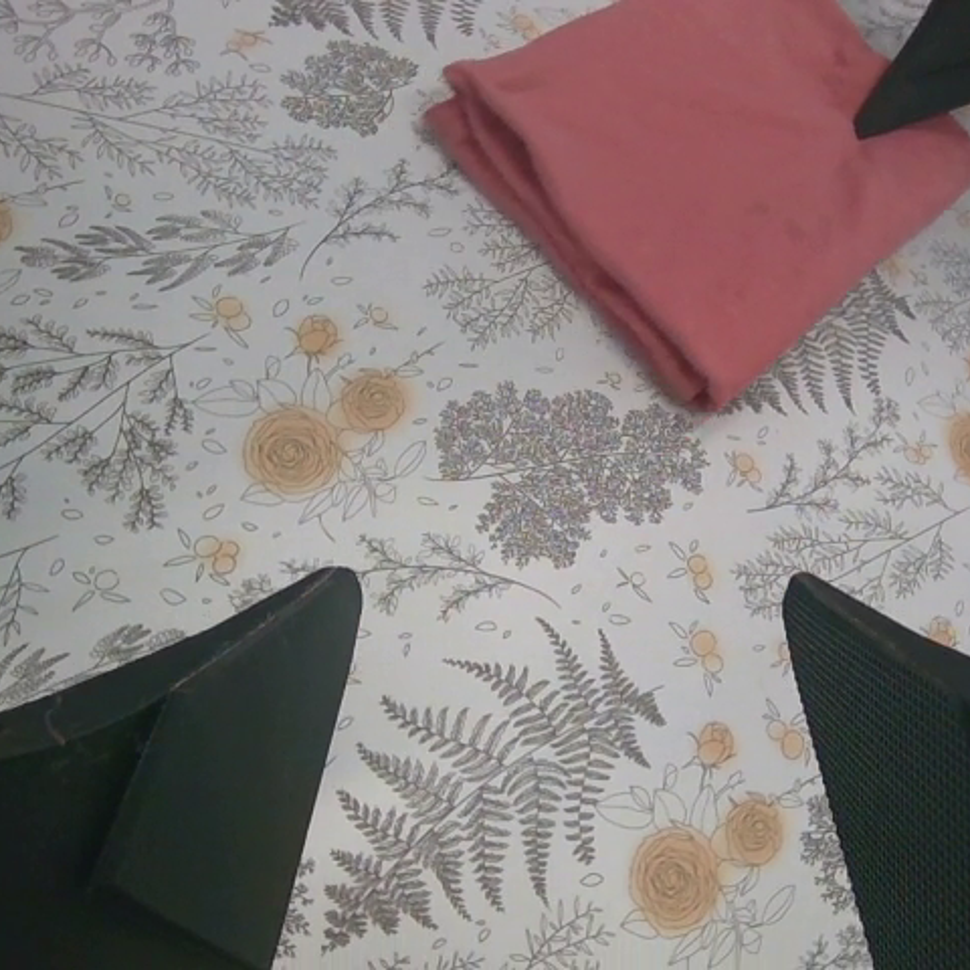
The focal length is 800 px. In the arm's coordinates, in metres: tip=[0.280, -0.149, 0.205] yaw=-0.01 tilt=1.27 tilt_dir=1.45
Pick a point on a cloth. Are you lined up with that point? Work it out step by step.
Cloth: pixel (665, 142)
Where the gripper would land if lowered straight down: (421, 699)
Error right in the picture ≈ 0.106 m
Error up in the picture ≈ 0.294 m
Picture right, in the arm's axes = (cos(yaw), sin(yaw)) = (cos(-0.01), sin(-0.01)) = (1.000, -0.010)
Picture up, in the arm's axes = (-sin(yaw), cos(yaw)) = (0.010, 1.000)
Move = error right × picture right + error up × picture up = 0.106 × (1.000, -0.010) + 0.294 × (0.010, 1.000) = (0.109, 0.293) m
New position = tip + move = (0.280, -0.149) + (0.109, 0.293) = (0.389, 0.144) m
Distance to move = √(0.109² + 0.293²) = 0.313 m
Lined up (within 0.02 m)? 0.313 ≥ 0.02, so no
